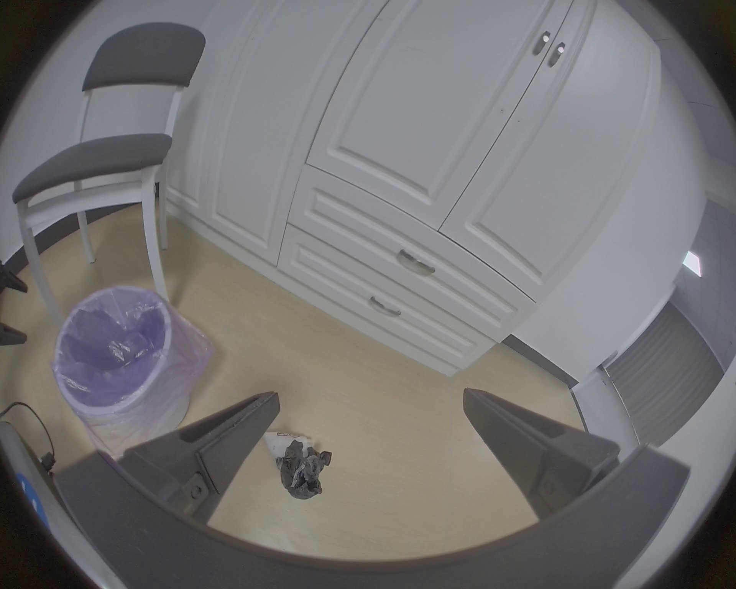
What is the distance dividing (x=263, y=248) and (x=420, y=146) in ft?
1.902

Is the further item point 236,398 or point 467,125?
point 236,398

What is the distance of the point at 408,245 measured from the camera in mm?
513

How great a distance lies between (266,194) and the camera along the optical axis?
1.759 ft

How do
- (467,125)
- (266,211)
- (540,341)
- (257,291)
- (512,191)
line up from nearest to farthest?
(467,125), (512,191), (266,211), (257,291), (540,341)

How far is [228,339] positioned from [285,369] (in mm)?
185

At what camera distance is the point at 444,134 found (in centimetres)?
35.8

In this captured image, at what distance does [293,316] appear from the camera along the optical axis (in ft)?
2.150

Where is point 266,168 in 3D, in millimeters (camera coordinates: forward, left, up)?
(492, 302, 376)

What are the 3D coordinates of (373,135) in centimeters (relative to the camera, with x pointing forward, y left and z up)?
(39.6, -1.4, 37.8)

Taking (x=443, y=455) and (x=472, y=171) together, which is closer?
(x=472, y=171)

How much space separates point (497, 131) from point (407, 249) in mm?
369

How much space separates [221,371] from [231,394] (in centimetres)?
6.8

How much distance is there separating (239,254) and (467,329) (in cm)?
88.7

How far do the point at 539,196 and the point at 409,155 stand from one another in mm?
337

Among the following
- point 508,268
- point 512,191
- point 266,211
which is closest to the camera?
point 512,191

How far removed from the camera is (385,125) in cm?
37.8

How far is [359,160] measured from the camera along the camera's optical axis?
434mm

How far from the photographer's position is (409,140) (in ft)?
1.262

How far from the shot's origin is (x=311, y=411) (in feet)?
1.488

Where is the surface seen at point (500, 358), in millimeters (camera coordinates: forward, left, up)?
(1065, -828, -394)

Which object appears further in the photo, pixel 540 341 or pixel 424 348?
pixel 540 341

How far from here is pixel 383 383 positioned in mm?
614
